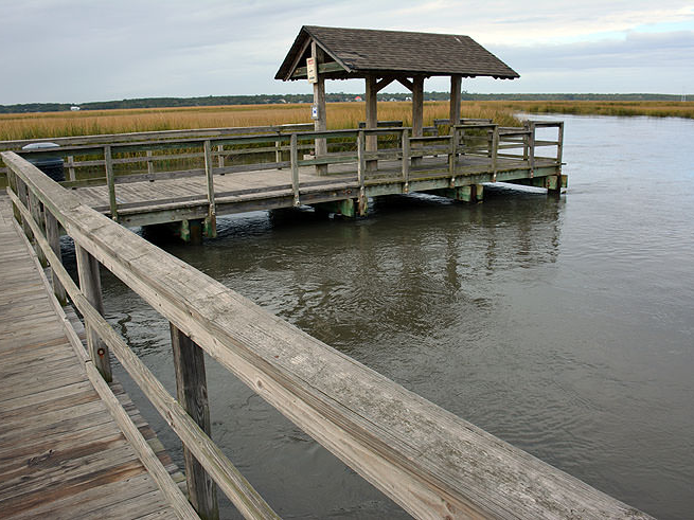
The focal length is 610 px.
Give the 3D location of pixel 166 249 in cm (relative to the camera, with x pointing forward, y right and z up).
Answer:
(1059, -314, 19)

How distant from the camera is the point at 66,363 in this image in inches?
146

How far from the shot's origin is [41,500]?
2.39m

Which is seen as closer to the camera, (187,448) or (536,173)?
(187,448)

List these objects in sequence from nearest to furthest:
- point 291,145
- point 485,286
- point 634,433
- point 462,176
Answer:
point 634,433
point 485,286
point 291,145
point 462,176

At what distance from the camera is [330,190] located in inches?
473

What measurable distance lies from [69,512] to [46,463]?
44cm

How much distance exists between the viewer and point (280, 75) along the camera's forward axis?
15.8m

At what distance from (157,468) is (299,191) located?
936 cm

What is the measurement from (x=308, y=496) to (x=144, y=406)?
199 centimetres

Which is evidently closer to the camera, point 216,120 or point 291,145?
point 291,145

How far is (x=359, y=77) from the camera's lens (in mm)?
14873

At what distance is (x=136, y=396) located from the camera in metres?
5.56

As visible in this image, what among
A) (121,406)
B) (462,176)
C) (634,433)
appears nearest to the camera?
(121,406)

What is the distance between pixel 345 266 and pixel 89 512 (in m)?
7.39

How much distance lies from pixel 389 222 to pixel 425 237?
58.9 inches

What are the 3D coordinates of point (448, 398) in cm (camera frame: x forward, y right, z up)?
(544, 92, -125)

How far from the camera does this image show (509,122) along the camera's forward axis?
27.8 metres

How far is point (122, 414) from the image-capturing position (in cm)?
275

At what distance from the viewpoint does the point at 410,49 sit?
1481 cm

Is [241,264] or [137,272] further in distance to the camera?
[241,264]

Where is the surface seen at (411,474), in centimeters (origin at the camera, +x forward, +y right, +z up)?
(102, 11, -36)

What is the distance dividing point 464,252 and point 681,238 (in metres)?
4.43
